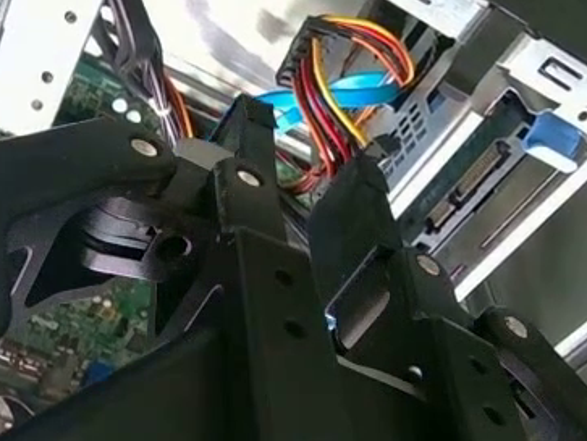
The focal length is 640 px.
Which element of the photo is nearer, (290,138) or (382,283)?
(382,283)

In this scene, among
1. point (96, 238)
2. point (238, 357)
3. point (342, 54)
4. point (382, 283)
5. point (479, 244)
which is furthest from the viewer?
point (342, 54)

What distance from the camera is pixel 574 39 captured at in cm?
16.0

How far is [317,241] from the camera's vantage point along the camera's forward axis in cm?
14.7

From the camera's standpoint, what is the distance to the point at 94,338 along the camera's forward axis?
1.501 feet

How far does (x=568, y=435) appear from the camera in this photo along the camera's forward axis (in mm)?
103

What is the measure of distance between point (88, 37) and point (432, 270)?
112mm

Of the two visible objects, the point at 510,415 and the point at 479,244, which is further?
the point at 479,244

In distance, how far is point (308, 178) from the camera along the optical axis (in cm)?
31.2

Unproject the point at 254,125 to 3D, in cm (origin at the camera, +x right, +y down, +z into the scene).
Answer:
(-0.9, -2.1, 14.2)

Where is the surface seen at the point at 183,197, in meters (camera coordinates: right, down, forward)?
(-0.020, -0.004, 0.113)

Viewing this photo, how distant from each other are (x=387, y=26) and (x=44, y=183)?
241 millimetres

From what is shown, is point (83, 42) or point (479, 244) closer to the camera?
point (83, 42)

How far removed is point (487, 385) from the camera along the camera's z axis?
0.09 meters

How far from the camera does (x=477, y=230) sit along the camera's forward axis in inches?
8.87

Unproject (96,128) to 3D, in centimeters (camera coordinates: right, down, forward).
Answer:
(-3.4, -1.6, 10.7)

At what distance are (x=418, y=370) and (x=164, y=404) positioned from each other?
43 millimetres

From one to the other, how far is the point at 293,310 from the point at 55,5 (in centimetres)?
12.3

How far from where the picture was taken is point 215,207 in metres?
0.11

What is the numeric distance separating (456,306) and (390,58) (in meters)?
0.14

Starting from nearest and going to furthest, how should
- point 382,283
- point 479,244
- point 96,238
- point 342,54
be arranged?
point 96,238, point 382,283, point 479,244, point 342,54

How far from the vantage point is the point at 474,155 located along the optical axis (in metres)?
0.22
